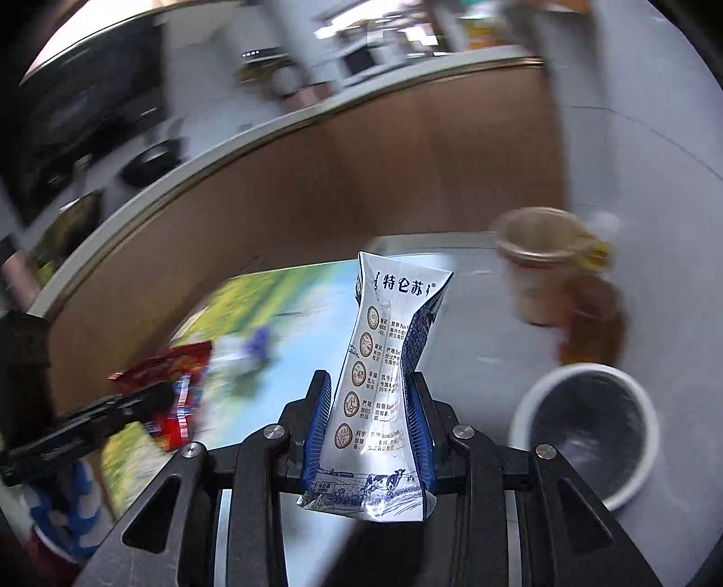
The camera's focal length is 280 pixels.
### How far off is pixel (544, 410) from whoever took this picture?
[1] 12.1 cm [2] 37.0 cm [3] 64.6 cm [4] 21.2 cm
[2] 37.0 cm

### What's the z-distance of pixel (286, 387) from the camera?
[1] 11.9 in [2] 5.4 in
[1] 11.9 in

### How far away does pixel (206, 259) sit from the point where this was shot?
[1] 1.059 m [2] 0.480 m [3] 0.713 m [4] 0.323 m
[3] 0.713 m

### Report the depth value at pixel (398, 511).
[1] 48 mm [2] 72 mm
[2] 72 mm

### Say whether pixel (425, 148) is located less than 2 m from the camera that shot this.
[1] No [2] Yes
[2] Yes

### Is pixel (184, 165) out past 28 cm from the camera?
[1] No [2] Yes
[2] Yes

